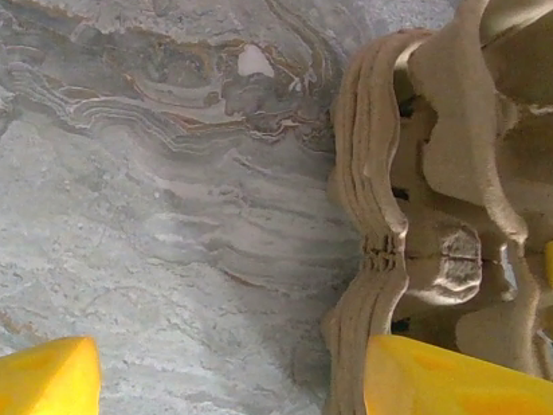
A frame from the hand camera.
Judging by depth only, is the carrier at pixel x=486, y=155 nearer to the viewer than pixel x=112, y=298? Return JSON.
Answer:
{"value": true}
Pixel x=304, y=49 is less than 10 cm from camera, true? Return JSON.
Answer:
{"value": false}
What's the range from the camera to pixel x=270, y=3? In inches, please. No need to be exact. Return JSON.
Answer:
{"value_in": 11}
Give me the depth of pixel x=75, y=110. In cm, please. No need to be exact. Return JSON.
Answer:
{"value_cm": 22}
